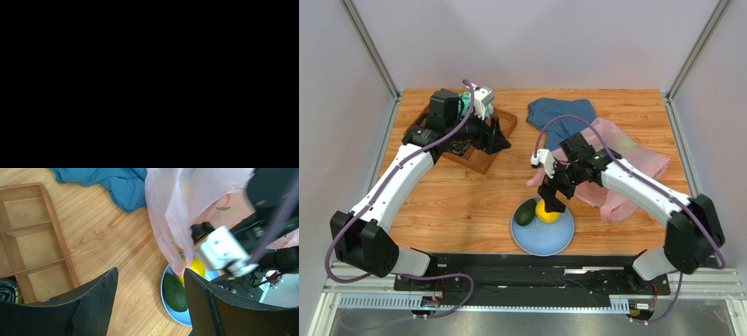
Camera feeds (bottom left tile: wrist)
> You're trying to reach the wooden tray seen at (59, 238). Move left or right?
Left
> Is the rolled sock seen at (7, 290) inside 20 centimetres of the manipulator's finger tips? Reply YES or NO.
NO
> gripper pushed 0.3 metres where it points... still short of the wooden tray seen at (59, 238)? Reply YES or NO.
NO
